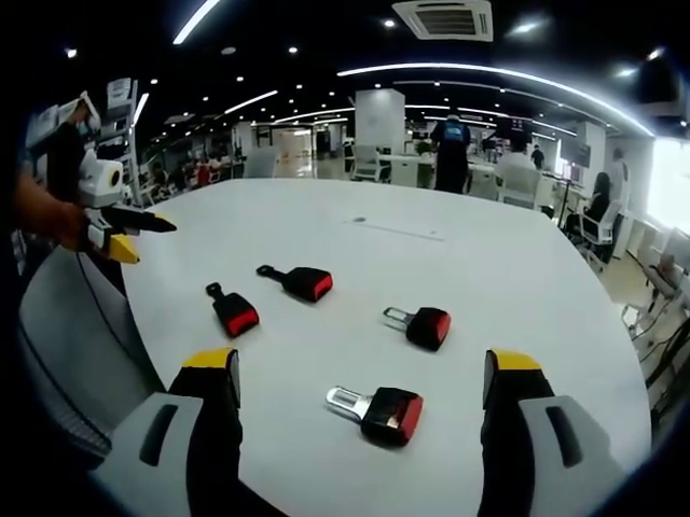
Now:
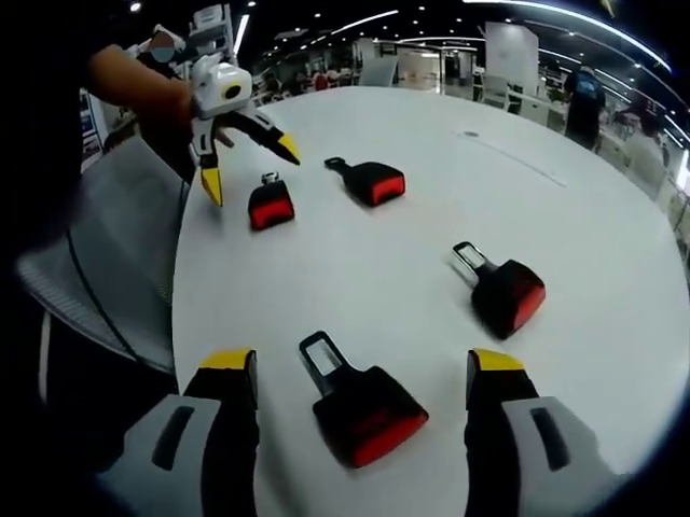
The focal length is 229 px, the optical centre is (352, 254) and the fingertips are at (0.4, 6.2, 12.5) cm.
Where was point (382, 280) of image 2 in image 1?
[347, 346]
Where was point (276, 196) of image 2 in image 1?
[241, 308]
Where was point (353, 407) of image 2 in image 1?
[384, 410]
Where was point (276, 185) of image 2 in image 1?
[232, 298]
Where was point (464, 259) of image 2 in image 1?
[392, 317]
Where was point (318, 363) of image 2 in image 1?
[344, 404]
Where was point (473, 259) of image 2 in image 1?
[398, 315]
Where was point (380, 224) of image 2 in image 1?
[324, 313]
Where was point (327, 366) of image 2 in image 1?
[351, 403]
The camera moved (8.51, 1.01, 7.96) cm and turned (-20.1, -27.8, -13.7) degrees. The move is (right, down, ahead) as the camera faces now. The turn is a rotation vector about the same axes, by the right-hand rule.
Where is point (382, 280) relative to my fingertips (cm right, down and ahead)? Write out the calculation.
In image 1: (347, 346)
Lens distortion: small
Corrected for the turn = (347, 346) rotated by (20.1, 27.8, 13.7) degrees = (449, 275)
Shift in x = 449 − 382 = 67 px
Pixels from centre = 449 − 352 = 97 px
Depth = (focal length × move right − pixels from centre × move ahead) / shift = (229 × 8.51 − 97 × 7.96) / 67 = (1948.79 − 772.12) / 67 = 1176.67 / 67 = 17.6 cm
Right of the camera = (x − centre x) × depth / focal length = (382 − 352) × 17.6 / 229 = 2.3 cm
Down from the camera = (y − centre y) × depth / focal length = (280 − 254) × 17.6 / 229 = 2.0 cm
Offset = (right, down, depth) − fingertips = (2.3, 2.0, 17.6) − (0.4, 6.2, 12.5) = (1.9, -4.2, 5.1) cm
Would the fingertips close on that exact spot? no
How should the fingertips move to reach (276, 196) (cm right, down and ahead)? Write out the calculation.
In image 1: (241, 308)
Lens distortion: too large to triangulate
Estimated depth ≈ 23.7 cm
Right of the camera ≈ -8.4 cm
Down from the camera ≈ -6.4 cm
Offset = (right, down, depth) − fingertips = (-8.4, -6.4, 23.7) − (0.4, 6.2, 12.5) = (-8.8, -12.6, 11.2) cm
Would the fingertips close on that exact spot? no
